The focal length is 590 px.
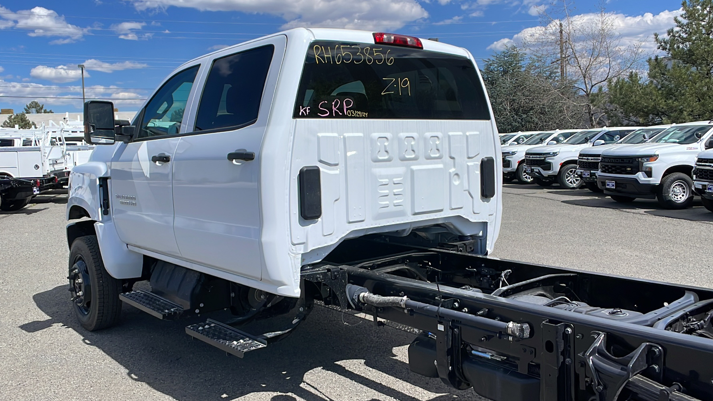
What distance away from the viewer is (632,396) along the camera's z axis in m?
2.50

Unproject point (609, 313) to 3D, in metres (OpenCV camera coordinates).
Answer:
(1.30, 0.58, 3.06)

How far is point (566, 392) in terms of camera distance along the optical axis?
106 inches

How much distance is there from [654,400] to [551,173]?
17.5m

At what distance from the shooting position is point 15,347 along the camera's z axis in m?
5.31

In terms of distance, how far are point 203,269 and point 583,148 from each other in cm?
1654

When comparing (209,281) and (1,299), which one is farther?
(1,299)

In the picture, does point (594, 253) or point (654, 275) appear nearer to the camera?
point (654, 275)

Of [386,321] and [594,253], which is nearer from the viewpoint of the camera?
[386,321]

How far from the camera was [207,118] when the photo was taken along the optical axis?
426 cm

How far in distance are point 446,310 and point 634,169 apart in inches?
482

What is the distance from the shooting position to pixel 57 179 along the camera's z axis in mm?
17262

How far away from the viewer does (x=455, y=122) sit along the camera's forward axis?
4407 millimetres

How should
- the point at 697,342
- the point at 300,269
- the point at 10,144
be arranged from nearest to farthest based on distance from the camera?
1. the point at 697,342
2. the point at 300,269
3. the point at 10,144

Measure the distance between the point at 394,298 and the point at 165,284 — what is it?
92.4 inches

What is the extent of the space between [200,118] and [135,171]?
97 centimetres

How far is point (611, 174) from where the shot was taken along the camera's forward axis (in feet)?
47.2

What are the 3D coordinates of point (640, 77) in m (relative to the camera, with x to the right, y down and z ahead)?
(13.07, -5.66, 27.52)

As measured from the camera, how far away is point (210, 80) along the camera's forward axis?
437 centimetres

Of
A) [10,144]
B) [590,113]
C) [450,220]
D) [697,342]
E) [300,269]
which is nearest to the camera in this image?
[697,342]

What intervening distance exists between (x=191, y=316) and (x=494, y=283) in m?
2.29

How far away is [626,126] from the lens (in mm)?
29439

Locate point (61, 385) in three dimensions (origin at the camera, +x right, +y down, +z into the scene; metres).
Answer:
(-2.21, 1.38, 4.42)
